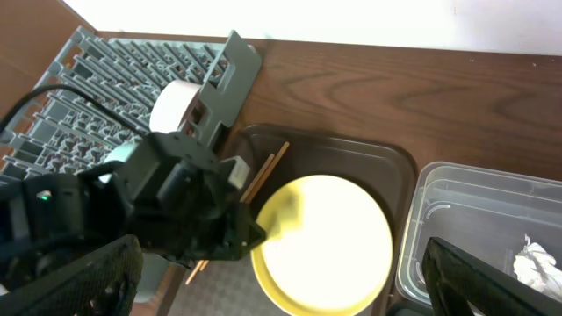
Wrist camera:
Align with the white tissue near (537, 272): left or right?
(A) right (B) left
A
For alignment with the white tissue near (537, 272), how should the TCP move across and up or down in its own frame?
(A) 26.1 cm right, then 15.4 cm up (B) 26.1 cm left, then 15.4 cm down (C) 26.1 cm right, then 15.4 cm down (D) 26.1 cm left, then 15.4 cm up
C
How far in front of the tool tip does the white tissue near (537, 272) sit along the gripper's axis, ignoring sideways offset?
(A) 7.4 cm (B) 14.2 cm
B
